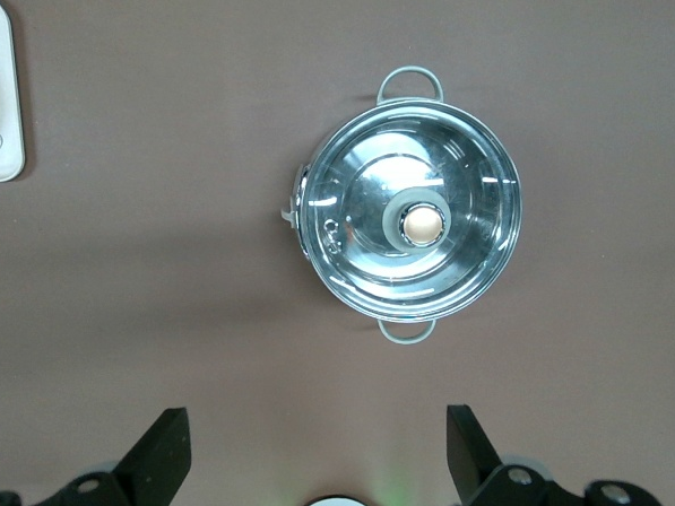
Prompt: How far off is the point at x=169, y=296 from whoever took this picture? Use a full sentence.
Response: The camera sees the point at x=169, y=296 at a depth of 61.5 cm.

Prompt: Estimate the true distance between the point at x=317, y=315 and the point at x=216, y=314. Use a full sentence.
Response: The point at x=216, y=314 lies at a distance from the point at x=317, y=315 of about 14.2 cm.

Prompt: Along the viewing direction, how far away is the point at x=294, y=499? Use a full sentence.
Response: Seen from the camera, the point at x=294, y=499 lies at a depth of 69.3 cm.

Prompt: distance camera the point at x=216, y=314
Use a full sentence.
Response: The range from the camera to the point at x=216, y=314 is 62.4 cm.

